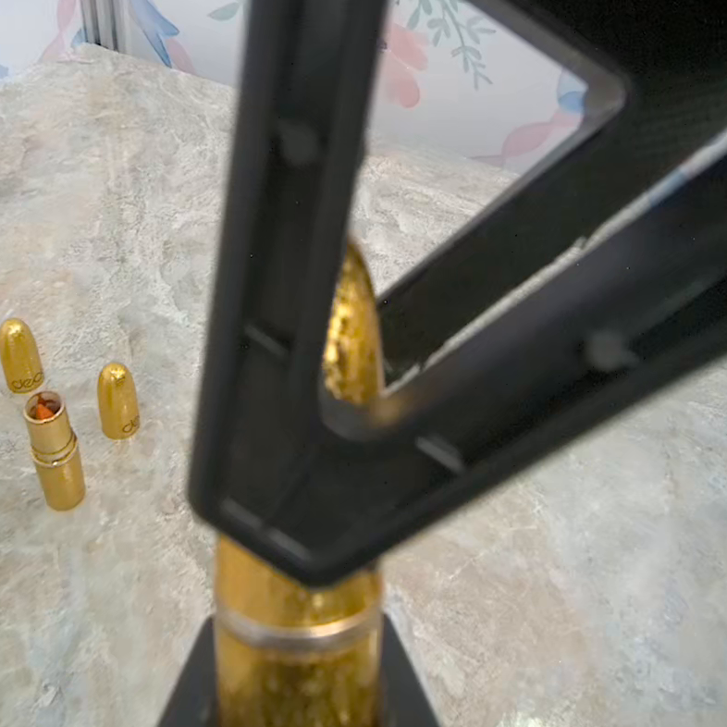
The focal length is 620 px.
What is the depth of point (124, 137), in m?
0.51
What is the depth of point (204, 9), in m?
0.66
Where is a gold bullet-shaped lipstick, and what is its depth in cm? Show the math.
Location: (116, 391)
Opposite edges: (111, 363), (122, 438)
Span in pixels = sqrt((122 - 111)^2 + (438 - 363)^2) = 76 px
Real span ≈ 3.6 cm
Distance = focal length * real span / span in pixels = 620 * 3.6 / 76 = 29.4 cm
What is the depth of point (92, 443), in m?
0.30
